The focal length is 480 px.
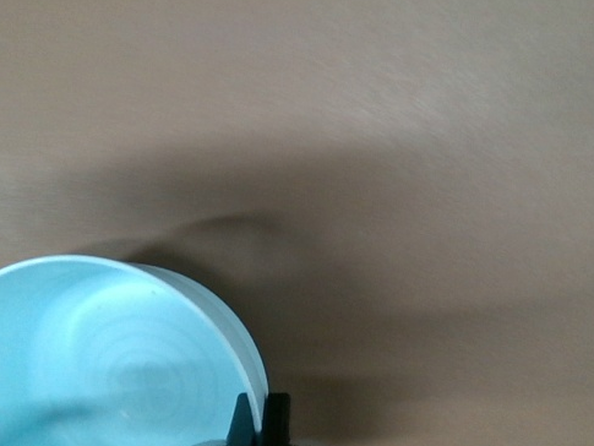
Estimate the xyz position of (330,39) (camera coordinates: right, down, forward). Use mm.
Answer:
(12, -64, 169)

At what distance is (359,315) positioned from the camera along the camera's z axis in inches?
7.07

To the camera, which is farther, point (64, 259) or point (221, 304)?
point (221, 304)

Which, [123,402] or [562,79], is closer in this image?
[562,79]

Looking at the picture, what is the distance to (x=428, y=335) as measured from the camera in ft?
0.59

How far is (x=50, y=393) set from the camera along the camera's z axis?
0.18m

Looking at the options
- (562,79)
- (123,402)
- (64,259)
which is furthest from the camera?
(123,402)

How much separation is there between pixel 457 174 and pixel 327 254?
0.06m

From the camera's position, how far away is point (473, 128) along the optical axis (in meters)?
0.17

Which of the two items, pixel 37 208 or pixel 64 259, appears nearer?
pixel 64 259

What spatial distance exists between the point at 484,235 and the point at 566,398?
0.07 m

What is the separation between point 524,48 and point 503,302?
9.0 cm

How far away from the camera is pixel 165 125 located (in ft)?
0.58

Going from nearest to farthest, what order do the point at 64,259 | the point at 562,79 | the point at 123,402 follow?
1. the point at 64,259
2. the point at 562,79
3. the point at 123,402

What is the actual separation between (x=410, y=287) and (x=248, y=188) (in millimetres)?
71

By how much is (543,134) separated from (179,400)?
169 millimetres

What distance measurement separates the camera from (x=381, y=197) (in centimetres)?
17.4

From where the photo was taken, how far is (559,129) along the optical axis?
0.549 feet

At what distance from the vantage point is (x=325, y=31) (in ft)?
0.55

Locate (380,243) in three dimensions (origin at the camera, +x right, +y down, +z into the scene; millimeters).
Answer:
(31, 8, 176)

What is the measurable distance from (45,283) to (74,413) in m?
0.06

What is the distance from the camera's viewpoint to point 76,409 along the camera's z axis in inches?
7.37

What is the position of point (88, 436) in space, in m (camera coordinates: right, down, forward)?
(-0.085, 0.087, 0.187)
